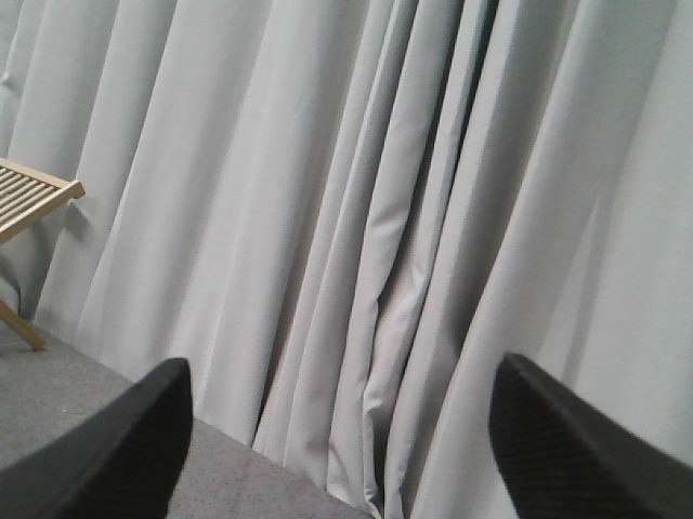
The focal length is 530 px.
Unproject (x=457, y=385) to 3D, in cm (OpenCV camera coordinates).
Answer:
(11.9, 15.3, 59.1)

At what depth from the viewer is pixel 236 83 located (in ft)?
2.648

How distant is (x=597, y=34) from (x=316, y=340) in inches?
18.44

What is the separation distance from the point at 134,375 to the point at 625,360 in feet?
2.250

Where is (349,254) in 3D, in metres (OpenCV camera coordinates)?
(-0.001, 0.008, 0.662)

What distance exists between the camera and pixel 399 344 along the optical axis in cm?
61.2

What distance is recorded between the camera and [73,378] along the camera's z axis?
784 mm

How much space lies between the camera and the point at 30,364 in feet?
2.593

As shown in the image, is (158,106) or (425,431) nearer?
(425,431)

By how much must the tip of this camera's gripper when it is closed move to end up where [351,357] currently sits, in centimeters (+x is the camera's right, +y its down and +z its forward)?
(0.1, 10.1, 52.7)

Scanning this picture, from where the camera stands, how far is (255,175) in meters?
0.732

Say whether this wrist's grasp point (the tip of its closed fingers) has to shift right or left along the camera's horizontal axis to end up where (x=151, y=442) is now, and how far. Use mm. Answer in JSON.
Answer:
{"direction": "left", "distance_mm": 35}

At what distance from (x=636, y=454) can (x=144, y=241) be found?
2.710 ft

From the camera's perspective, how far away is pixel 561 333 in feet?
1.947

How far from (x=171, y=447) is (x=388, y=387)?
53.7cm

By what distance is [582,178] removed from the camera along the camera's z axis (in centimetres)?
58.5

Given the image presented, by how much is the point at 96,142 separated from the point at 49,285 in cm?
26.2

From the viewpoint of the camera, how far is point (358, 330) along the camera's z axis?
2.089ft

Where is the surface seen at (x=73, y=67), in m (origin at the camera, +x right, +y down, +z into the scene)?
(-0.487, -0.317, 0.940)

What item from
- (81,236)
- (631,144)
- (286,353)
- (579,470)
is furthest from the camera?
(81,236)

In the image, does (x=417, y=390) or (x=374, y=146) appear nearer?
(x=417, y=390)

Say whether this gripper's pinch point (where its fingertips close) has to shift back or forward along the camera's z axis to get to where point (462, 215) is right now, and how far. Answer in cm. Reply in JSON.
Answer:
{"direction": "forward", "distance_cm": 47.4}

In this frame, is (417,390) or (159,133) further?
(159,133)

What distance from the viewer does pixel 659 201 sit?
0.560 meters

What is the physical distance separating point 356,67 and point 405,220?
0.200 metres

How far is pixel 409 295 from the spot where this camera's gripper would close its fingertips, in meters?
0.502

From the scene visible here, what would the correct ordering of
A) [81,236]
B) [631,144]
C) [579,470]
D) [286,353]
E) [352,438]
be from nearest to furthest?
[579,470] < [631,144] < [352,438] < [286,353] < [81,236]
